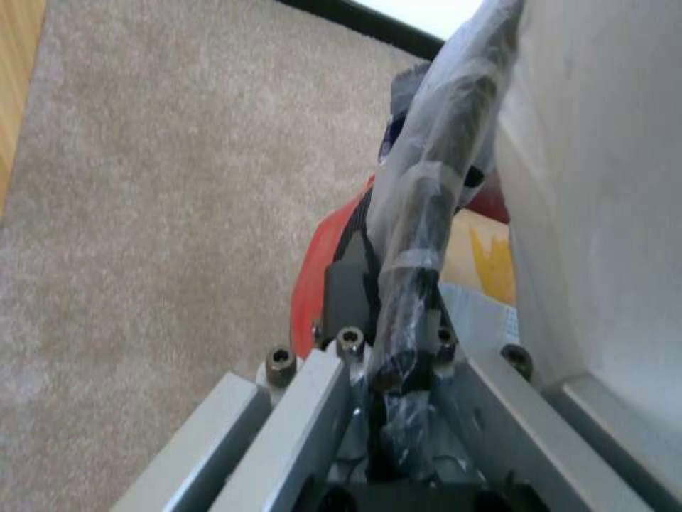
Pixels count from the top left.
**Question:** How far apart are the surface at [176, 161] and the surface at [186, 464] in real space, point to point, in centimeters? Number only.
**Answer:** 48.5

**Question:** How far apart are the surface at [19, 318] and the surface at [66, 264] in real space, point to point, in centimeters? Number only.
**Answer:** 5.7

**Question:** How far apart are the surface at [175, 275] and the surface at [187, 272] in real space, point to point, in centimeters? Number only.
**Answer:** 1.4

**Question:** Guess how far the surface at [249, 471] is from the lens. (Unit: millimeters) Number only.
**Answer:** 65

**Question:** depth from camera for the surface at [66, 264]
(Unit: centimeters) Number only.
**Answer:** 38.3

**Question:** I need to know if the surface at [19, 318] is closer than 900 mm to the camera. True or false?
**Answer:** true

